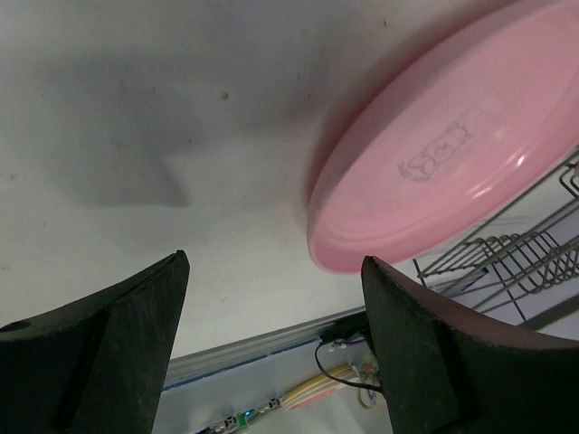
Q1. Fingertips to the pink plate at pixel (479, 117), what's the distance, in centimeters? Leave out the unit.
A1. 15.4

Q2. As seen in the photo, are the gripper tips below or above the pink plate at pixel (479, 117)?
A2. below

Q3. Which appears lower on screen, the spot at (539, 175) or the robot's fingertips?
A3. the robot's fingertips

